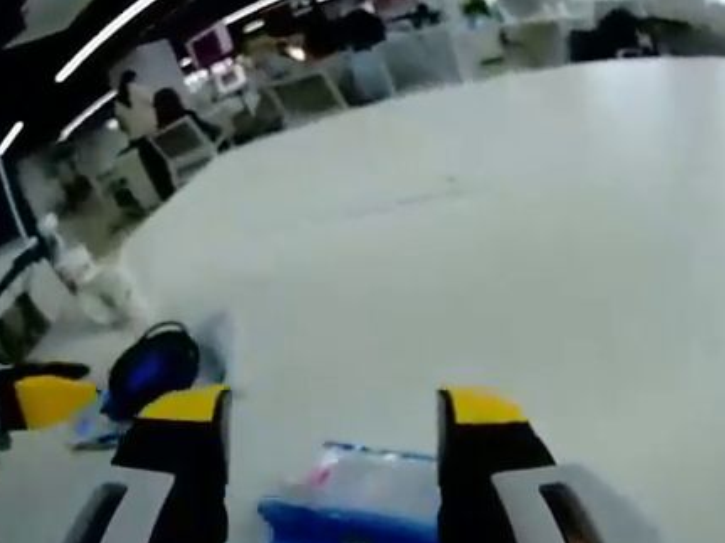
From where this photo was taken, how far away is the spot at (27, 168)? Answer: 3.40 meters
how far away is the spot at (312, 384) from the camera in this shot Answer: 0.26 meters
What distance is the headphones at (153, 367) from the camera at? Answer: 0.29 meters
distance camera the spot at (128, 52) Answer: 3.79 meters
